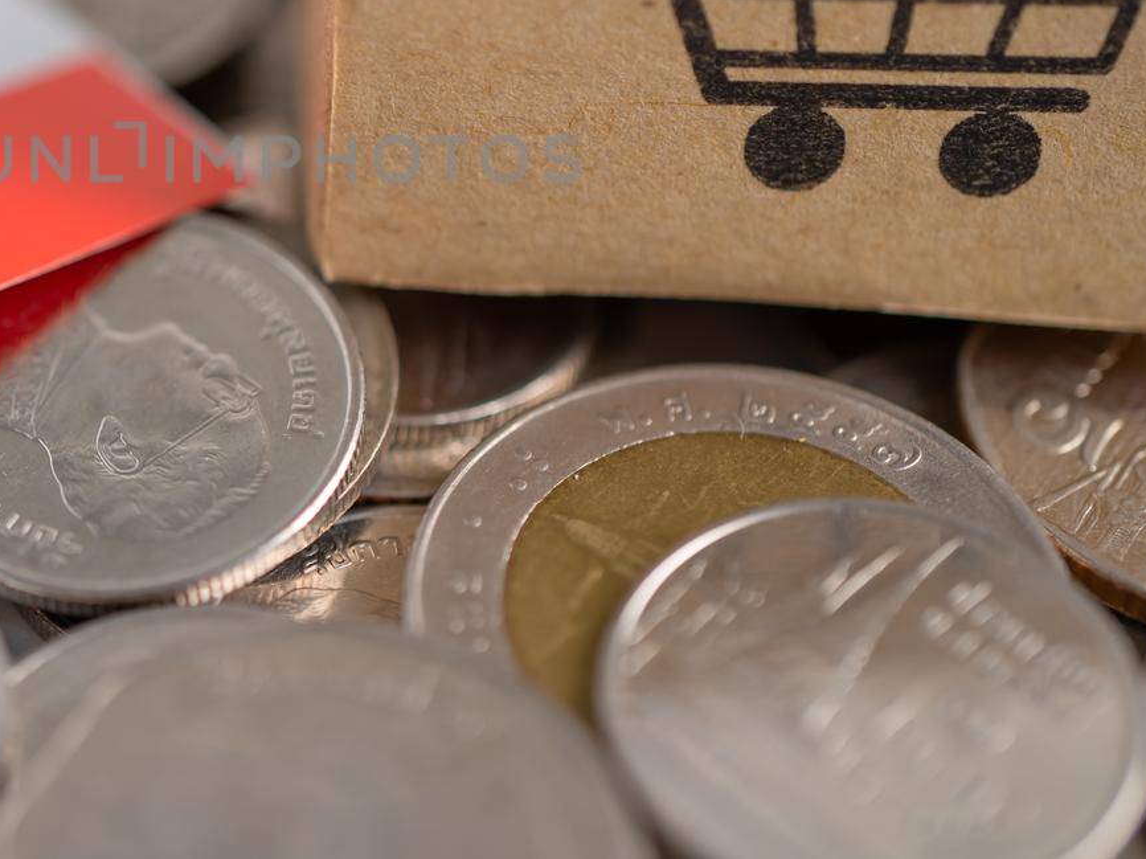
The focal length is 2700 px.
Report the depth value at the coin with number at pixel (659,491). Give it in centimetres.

It's roughly 10.5 centimetres from the lens.

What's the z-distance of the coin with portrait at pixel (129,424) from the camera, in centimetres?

I'd say 10.6 centimetres.

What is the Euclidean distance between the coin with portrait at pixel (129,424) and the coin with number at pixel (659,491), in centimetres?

Estimated: 2.1 centimetres.

